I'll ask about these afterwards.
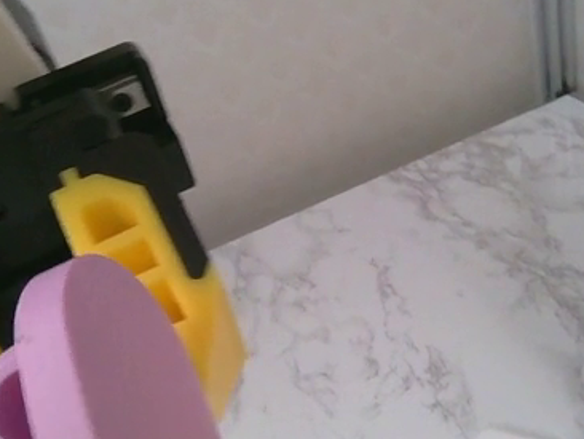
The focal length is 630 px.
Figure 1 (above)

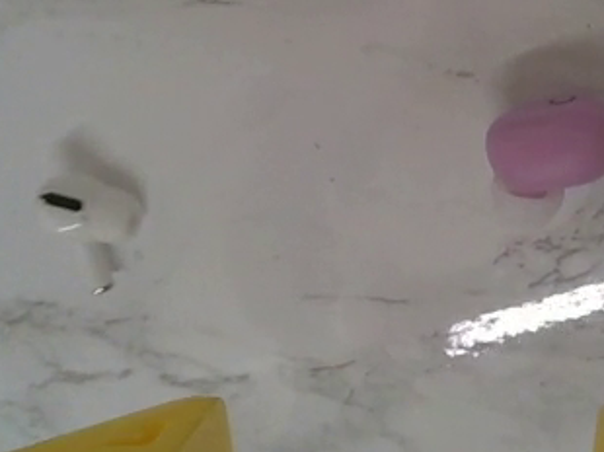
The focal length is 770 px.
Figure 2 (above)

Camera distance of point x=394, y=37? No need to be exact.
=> Along the camera's viewing axis, point x=394, y=37 is 0.13 m out.
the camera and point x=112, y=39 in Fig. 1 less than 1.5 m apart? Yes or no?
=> Yes.
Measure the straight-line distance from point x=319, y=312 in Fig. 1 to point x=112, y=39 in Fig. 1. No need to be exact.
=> From point x=319, y=312 in Fig. 1 to point x=112, y=39 in Fig. 1 it is 0.36 m.
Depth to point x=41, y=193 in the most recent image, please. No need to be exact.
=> From where the picture was taken, point x=41, y=193 in the most recent image is about 0.18 m away.
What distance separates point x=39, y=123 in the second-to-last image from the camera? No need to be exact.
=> The camera's distance to point x=39, y=123 in the second-to-last image comes out to 0.15 m.
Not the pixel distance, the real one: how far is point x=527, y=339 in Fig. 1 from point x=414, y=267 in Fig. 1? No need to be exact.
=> Measured in 3D, the distance from point x=527, y=339 in Fig. 1 to point x=414, y=267 in Fig. 1 is 0.14 m.
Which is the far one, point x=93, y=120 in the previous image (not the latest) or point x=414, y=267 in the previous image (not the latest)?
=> Between point x=93, y=120 in the previous image (not the latest) and point x=414, y=267 in the previous image (not the latest), the greater distance from the camera belongs to point x=414, y=267 in the previous image (not the latest).
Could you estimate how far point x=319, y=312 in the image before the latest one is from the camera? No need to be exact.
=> The camera is separated from point x=319, y=312 in the image before the latest one by 0.63 m.
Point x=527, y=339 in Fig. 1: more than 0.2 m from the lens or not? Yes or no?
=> Yes.
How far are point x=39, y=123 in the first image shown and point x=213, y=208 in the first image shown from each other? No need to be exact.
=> Point x=39, y=123 in the first image shown and point x=213, y=208 in the first image shown are 0.67 m apart.
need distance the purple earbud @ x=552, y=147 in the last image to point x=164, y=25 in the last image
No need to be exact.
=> The Euclidean distance from the purple earbud @ x=552, y=147 in the last image to point x=164, y=25 in the last image measures 0.08 m.
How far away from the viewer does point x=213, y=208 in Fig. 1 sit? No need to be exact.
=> The z-distance from the camera to point x=213, y=208 in Fig. 1 is 0.82 m.
